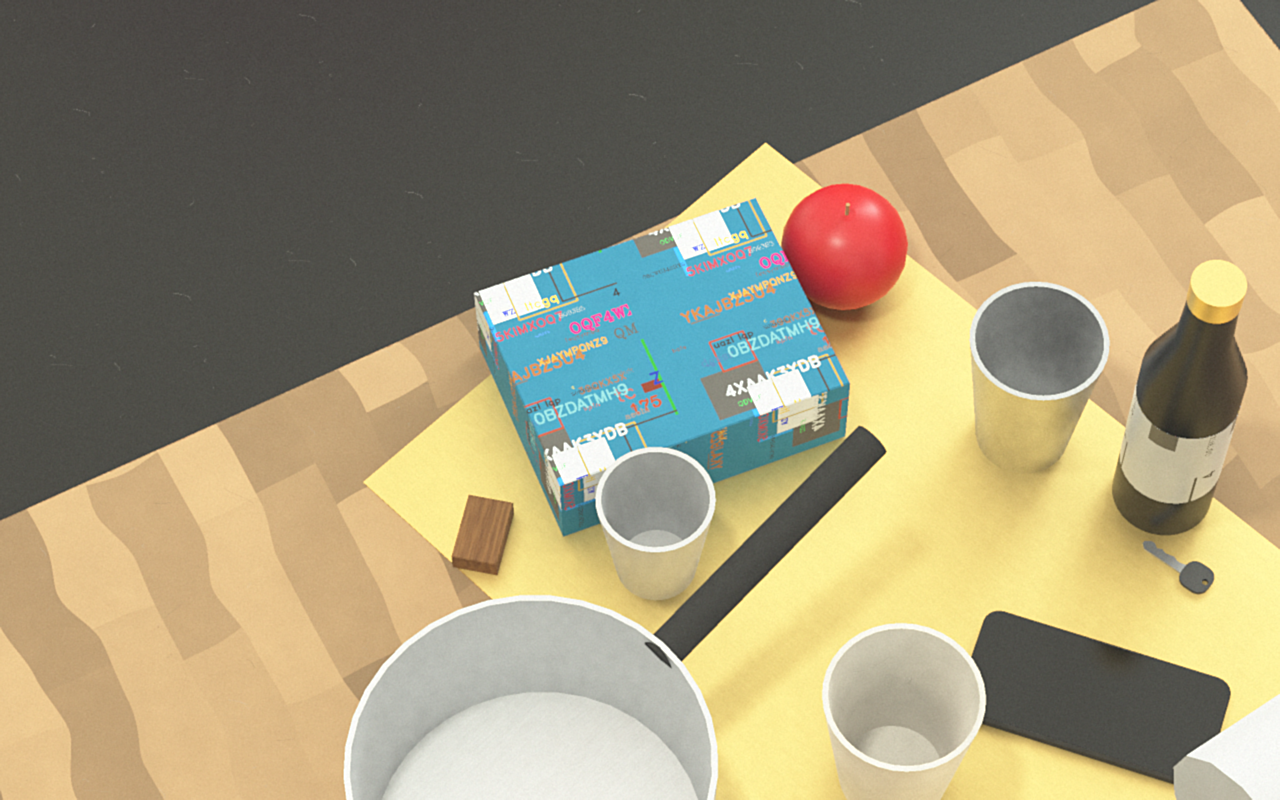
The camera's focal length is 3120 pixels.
How far away from the viewer does the cup seen at (655,519) sit? 1.86 m.
In this picture, how far from the camera is the bottle seen at (1184,409)? 1.74 m.
How far is the phone seen at (1095,696) from me, looking through this camera? 1.80 m.
For this photo, is the spot at (93,32) or the spot at (662,442) closer to the camera? The spot at (662,442).
If I'm looking through this camera, how far away is the spot at (509,273)? 2.76 m.
What depth would a depth sensor at the camera report for the spot at (600,253)? 1.89 m.
How far away from the viewer does the spot at (746,155) sit? 2.82 m.
